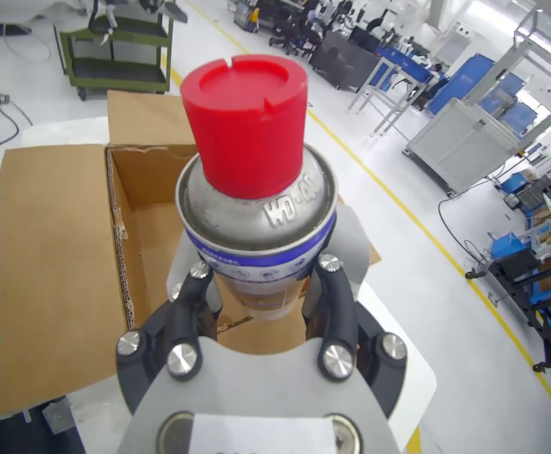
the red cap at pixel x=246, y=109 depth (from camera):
4.7 centimeters.
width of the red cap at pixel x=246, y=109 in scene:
3.2 centimeters.
